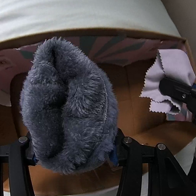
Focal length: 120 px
<question>If I'm looking through this camera, how far away is the pale green bedding near [56, 7]?
(a) 16.6 cm
(b) 32.7 cm</question>
<answer>a</answer>
<question>Tell me the distance from the viewpoint to the open cardboard box near [131, 92].
(a) 18.6 cm
(b) 37.9 cm
(c) 9.2 cm</question>
<answer>a</answer>
<question>How far from the camera would you say the point at [6, 7] is?
(a) 25.9 cm
(b) 7.2 cm
(c) 13.6 cm
(d) 3.8 cm</question>
<answer>c</answer>
<question>I wonder if the point at [148, 29] is further away from the camera than the point at [67, 92].
(a) Yes
(b) No</question>
<answer>a</answer>
